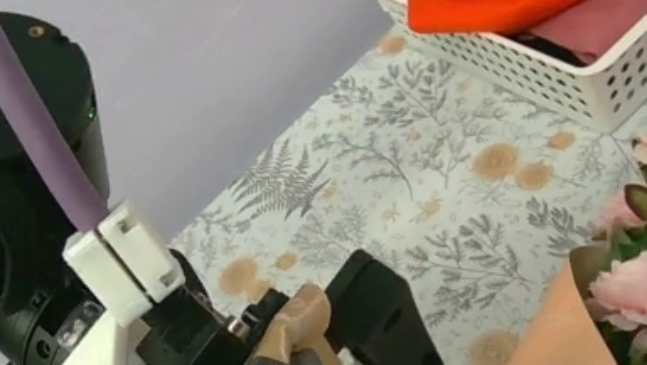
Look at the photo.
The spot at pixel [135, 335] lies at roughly 150 mm from the camera.
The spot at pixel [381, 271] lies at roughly 189 mm from the camera.
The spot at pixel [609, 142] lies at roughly 592 mm from the camera.
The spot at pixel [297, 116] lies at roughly 872 mm from the camera.
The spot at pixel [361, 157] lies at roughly 722 mm from the camera.
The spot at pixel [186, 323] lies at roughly 149 mm from the camera.
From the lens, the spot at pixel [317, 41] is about 842 mm away.
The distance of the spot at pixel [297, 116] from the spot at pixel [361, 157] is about 172 mm.
